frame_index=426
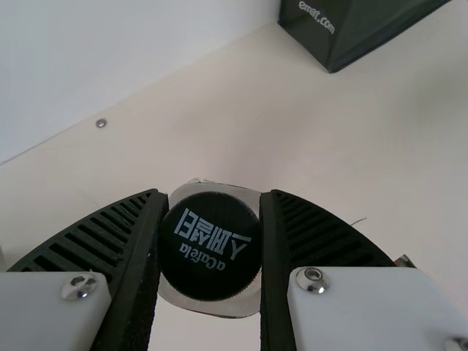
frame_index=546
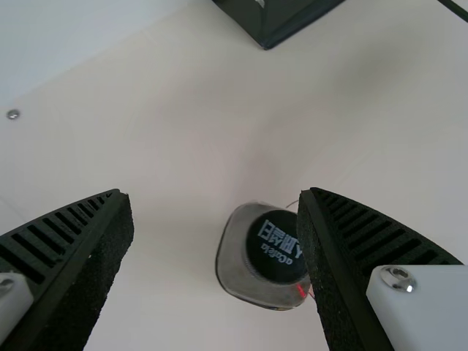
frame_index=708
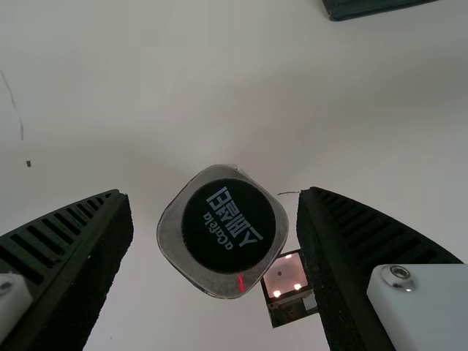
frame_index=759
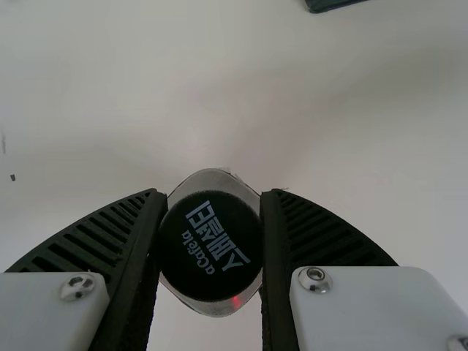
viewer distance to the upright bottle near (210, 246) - 10.2 cm
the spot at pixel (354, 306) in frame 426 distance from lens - 6.2 cm
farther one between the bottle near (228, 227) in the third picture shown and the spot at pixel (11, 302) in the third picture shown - the bottle near (228, 227) in the third picture shown
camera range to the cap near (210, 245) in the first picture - 10.0 cm
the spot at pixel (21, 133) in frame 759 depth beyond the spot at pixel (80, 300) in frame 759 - 21.7 cm
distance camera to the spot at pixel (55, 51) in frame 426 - 30.7 cm
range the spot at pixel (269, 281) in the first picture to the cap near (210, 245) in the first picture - 3.0 cm
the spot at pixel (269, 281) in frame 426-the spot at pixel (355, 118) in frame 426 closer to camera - the spot at pixel (269, 281) in frame 426
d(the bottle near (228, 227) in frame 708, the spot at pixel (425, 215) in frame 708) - 27.3 cm
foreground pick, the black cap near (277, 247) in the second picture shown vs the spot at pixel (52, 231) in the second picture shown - the spot at pixel (52, 231) in the second picture shown
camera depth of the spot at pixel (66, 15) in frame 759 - 30.9 cm
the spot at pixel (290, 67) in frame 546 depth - 39.0 cm
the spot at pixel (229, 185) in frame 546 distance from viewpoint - 33.1 cm
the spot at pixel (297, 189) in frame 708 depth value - 29.2 cm
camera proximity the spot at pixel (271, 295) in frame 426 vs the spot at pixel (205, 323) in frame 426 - the spot at pixel (271, 295) in frame 426
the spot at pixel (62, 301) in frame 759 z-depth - 6.2 cm
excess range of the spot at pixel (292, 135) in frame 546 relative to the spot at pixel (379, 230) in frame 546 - 26.4 cm
